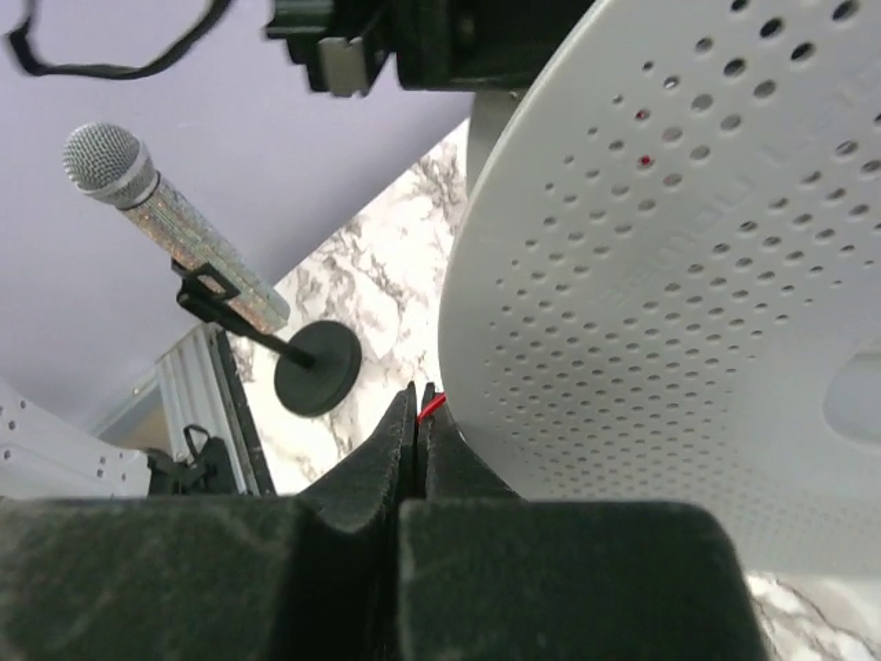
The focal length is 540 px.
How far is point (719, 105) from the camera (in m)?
0.075
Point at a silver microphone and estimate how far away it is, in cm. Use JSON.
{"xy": [108, 164], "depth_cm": 34.6}
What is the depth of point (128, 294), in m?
0.684
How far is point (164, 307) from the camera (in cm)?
72.1
